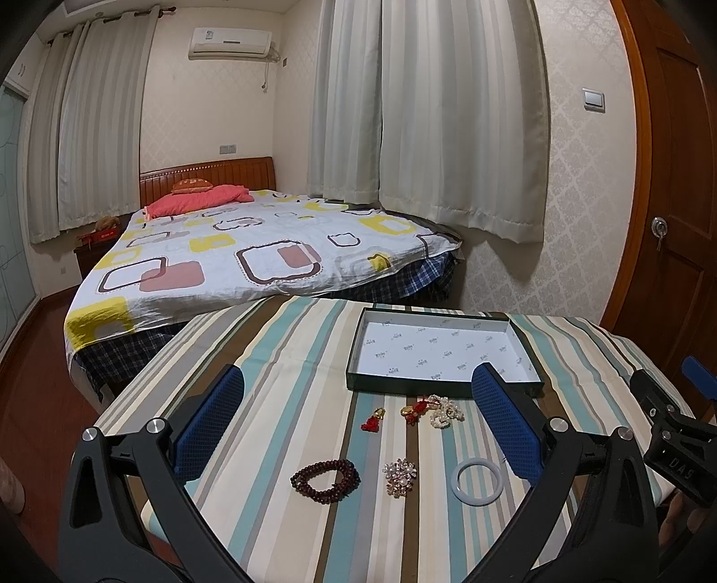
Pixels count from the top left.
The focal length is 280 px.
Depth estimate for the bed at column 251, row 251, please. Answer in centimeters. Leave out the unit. 84.4
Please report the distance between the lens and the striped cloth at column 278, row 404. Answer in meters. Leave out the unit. 0.370
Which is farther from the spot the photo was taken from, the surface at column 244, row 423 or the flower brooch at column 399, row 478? surface at column 244, row 423
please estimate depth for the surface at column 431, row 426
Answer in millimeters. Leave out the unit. 343
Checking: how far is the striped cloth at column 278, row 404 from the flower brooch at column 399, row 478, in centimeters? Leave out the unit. 20.3
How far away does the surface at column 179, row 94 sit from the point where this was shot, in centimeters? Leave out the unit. 165.7
